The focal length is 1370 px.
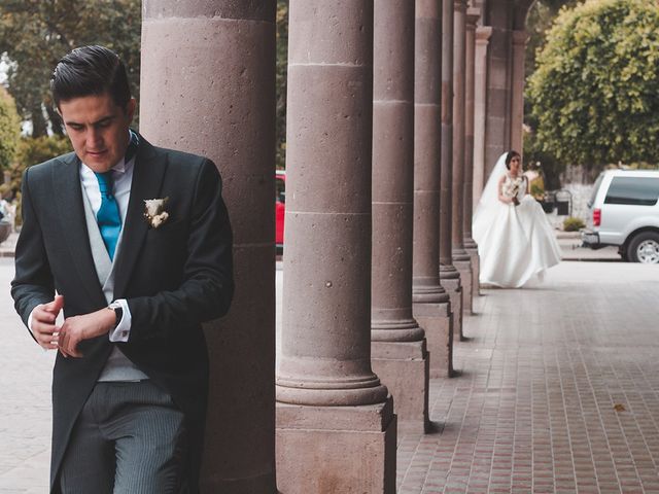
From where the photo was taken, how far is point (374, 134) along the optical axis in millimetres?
9164

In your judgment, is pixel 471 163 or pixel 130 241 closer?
pixel 130 241

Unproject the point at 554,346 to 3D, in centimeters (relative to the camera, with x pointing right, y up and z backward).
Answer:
(223, -99, -1358)

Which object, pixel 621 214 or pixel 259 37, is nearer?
pixel 259 37

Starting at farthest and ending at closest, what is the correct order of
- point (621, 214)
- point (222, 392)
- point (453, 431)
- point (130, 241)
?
point (621, 214), point (453, 431), point (222, 392), point (130, 241)

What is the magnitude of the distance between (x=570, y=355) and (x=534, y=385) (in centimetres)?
204

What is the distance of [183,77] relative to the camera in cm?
411

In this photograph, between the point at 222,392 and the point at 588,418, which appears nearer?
the point at 222,392

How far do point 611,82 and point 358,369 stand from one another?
32712 millimetres

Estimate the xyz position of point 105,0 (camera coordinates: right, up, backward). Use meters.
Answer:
(-6.82, 7.51, -41.66)

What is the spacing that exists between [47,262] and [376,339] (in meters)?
5.42

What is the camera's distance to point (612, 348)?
13.4 meters

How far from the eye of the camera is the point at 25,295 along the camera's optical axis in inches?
139

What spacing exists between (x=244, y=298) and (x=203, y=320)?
71 centimetres

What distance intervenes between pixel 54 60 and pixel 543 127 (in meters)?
14.8

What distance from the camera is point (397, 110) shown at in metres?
9.19

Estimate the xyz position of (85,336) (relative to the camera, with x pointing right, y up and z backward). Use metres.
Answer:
(-0.59, -0.22, -3.34)

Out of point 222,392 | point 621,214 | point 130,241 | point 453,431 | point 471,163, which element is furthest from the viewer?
point 621,214

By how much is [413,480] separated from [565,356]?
18.5 feet

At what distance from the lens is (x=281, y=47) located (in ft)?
137

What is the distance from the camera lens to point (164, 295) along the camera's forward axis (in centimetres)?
343

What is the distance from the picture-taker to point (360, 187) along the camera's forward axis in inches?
266

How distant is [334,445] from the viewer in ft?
21.3
